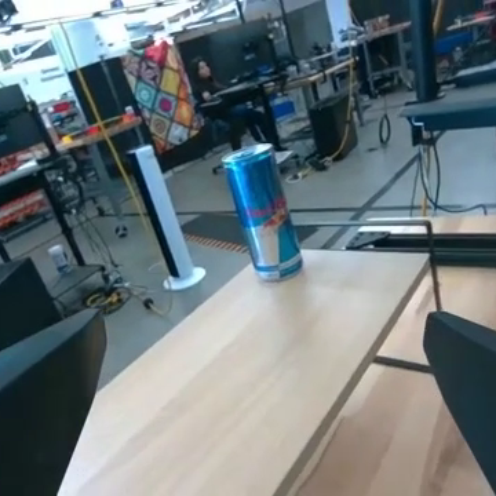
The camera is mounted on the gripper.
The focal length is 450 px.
How far ahead along the tool axis is the can located at (251, 164) from the TCP? Reply in plain English.
Projected onto the approach axis, the distance from the fingertips to the can located at (251, 164) comes to 32.8 centimetres.

